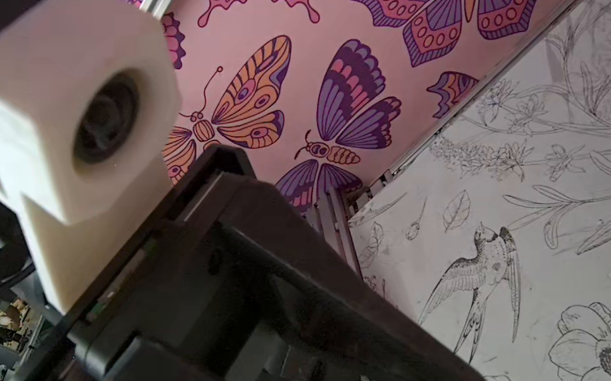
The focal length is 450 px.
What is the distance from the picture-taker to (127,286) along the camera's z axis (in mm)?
125

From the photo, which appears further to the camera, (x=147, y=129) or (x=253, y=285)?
(x=253, y=285)

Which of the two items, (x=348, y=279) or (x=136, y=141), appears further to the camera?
(x=348, y=279)

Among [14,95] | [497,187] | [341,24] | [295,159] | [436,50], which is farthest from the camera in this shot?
[295,159]

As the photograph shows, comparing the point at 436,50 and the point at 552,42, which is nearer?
the point at 552,42

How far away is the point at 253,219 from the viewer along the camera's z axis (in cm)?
13.8

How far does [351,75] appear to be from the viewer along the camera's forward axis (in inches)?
26.00

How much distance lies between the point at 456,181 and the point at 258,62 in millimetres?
296

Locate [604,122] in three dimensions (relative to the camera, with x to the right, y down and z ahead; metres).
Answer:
(0.267, -0.058, 0.465)

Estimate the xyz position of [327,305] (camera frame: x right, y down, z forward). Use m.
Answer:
(0.005, 0.032, 0.138)

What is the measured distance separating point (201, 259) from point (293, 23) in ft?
1.729

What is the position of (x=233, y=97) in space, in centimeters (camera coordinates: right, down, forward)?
(-11.1, -12.9, 65.7)

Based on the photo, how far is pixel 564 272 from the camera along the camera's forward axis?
0.424 meters

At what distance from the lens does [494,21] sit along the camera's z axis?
2.119ft

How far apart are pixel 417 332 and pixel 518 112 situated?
47.7cm

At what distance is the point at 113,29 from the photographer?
83mm

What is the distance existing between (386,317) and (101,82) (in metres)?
0.096

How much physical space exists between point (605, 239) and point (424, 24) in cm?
34.0

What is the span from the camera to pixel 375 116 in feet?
2.305

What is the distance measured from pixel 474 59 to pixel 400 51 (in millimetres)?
106

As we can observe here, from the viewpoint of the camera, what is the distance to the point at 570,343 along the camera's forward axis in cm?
39.3

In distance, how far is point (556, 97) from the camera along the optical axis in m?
0.518

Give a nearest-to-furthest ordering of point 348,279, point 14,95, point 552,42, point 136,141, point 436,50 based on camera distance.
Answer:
point 14,95, point 136,141, point 348,279, point 552,42, point 436,50
